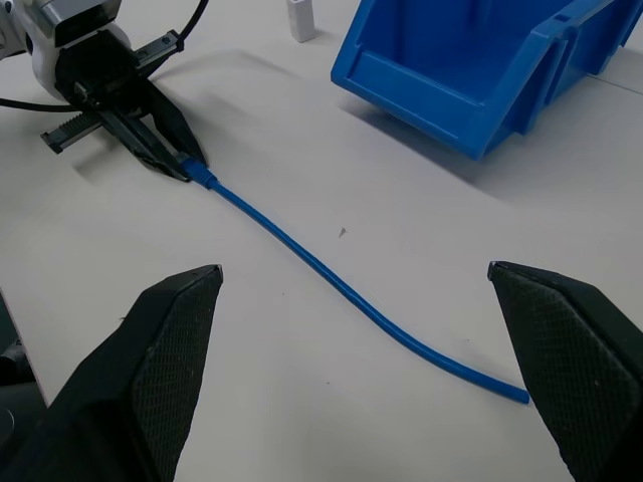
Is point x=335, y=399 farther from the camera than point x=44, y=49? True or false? False
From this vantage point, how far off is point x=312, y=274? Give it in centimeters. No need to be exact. 20
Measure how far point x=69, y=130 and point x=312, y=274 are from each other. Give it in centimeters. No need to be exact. 19
